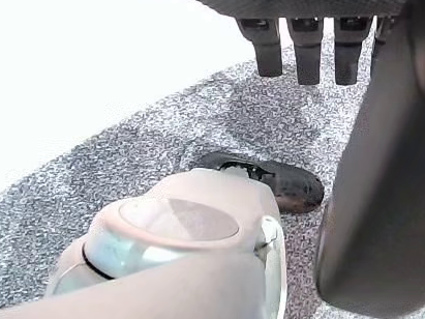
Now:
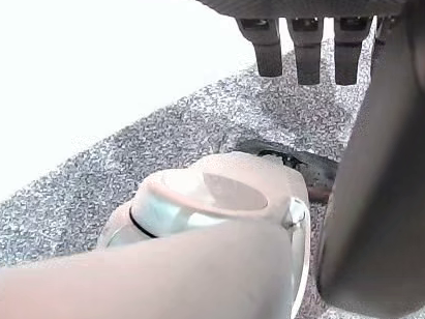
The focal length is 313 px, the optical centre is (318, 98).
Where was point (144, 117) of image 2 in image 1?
[95, 135]
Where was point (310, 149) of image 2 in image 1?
[277, 158]
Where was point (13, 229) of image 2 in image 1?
out of view
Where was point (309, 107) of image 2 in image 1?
[274, 114]
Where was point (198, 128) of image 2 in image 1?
[155, 144]
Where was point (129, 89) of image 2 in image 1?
[78, 105]
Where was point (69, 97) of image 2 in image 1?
[11, 117]
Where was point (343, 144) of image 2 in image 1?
[311, 150]
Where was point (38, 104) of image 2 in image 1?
out of view
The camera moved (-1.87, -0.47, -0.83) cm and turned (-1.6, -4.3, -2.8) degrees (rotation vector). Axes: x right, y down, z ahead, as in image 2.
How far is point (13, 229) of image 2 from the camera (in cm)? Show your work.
Same point in image 1: out of view, so can't triangulate
Depth by eye ≈ 45.3 cm
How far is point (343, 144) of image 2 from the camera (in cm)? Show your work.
Same point in image 1: (311, 150)
Lens distortion: small
With the camera's turn undone = (311, 150) rotated by (1.6, 4.3, 2.8) degrees = (332, 141)
Disparity in x = 332 - 343 = -11 px
Pixels from centre = 332 - 318 = 14 px
Depth = (focal length * move right - pixels from centre * move ahead) / disparity = (313 * (-1.87) - 14 * (-0.83)) / (-11) = (-585.31 - (-11.62)) / (-11) = -573.69 / (-11) = 52.2 cm
